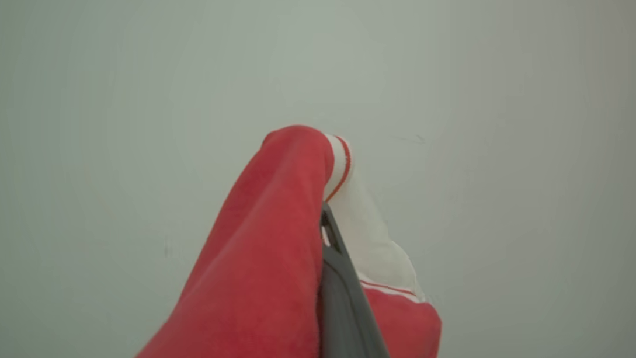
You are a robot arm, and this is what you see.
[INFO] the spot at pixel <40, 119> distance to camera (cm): 40
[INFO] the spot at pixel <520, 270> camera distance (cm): 59
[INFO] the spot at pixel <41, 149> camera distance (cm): 40
